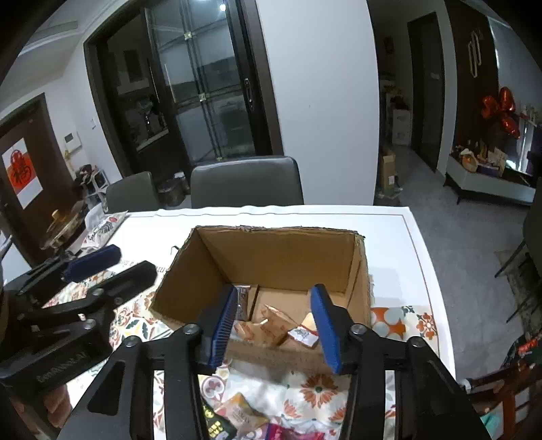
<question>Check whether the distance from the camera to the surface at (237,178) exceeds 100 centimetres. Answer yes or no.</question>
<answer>no</answer>
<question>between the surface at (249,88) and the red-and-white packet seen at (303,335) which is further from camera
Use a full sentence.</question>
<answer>Checking the surface at (249,88) against the red-and-white packet seen at (303,335), the farther from the camera turns out to be the surface at (249,88).</answer>
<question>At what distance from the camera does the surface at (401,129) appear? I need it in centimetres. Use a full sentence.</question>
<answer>The camera is separated from the surface at (401,129) by 249.9 centimetres.</answer>
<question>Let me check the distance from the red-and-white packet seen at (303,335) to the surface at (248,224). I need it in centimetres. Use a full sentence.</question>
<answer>The segment joining the red-and-white packet seen at (303,335) and the surface at (248,224) has a length of 32.8 centimetres.</answer>
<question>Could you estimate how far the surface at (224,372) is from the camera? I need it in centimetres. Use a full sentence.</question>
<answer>The camera sees the surface at (224,372) at a depth of 26.5 centimetres.</answer>
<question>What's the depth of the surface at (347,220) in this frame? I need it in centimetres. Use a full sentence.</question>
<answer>The distance from the camera to the surface at (347,220) is 48.5 centimetres.</answer>
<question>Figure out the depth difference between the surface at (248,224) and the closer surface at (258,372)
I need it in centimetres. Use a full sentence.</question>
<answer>In this image, the surface at (248,224) is behind the surface at (258,372) by roughly 27.2 centimetres.</answer>
